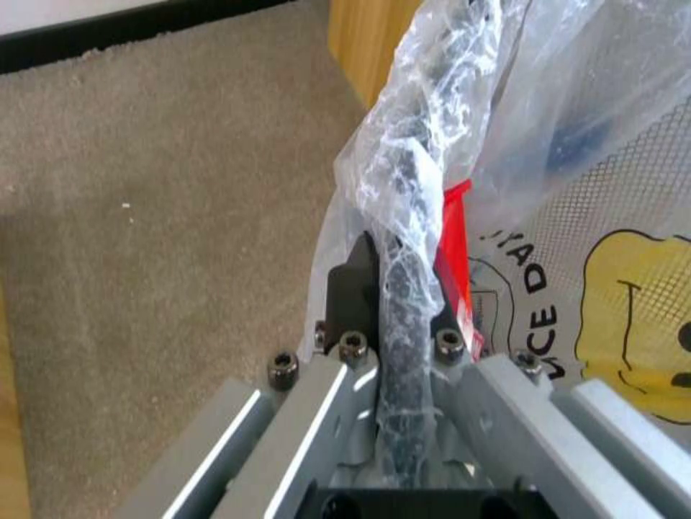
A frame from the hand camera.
The spot at (419, 403) appears at a camera distance of ten centimetres.
The spot at (610, 265) appears at a camera distance of twenty-two centimetres.
The spot at (306, 25) appears at a camera distance of eighty-nine centimetres.
The spot at (118, 427) appears at a camera distance of forty-five centimetres.
The spot at (60, 73) appears at a camera distance of sixty-nine centimetres.
The spot at (313, 193) appears at a camera distance of sixty-six centimetres.
The spot at (338, 296) lies at roughly twelve centimetres from the camera.
